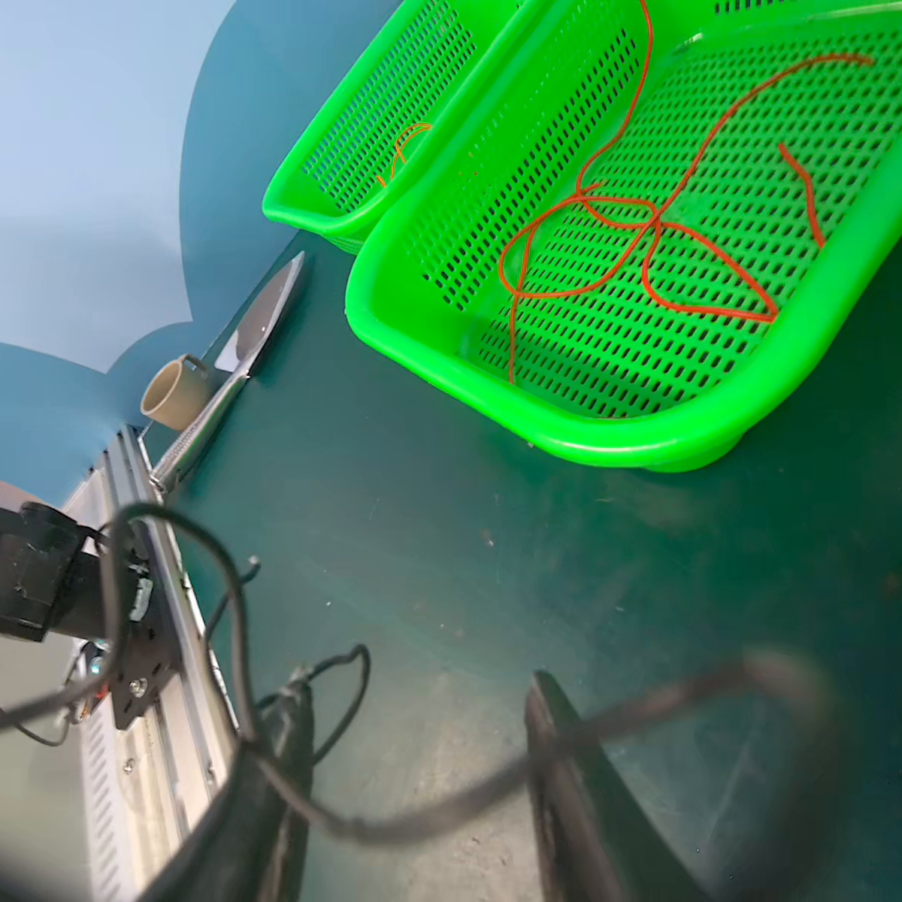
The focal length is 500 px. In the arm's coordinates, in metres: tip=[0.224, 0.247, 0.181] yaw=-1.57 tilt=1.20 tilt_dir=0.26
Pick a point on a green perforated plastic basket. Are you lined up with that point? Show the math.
Green perforated plastic basket: at (643, 386)
Going straight down, the gripper lands at: (636, 786)
Error right in the picture ≈ 0.051 m
Error up in the picture ≈ 0.173 m
Picture right, in the arm's axes = (cos(yaw), sin(yaw)) = (cos(-1.57), sin(-1.57)) = (0.001, -1.000)
Picture up, in the arm's axes = (-sin(yaw), cos(yaw)) = (1.000, 0.001)
Move = error right * picture right + error up * picture up = 0.051 * (0.001, -1.000) + 0.173 * (1.000, 0.001) = (0.173, -0.051) m
New position = tip + move = (0.224, 0.247) + (0.173, -0.051) = (0.397, 0.196) m
Distance to move = sqrt(0.173^2 + (-0.051)^2) = 0.180 m
Lined up (within 0.02 m)? 0.180 >= 0.02, so no
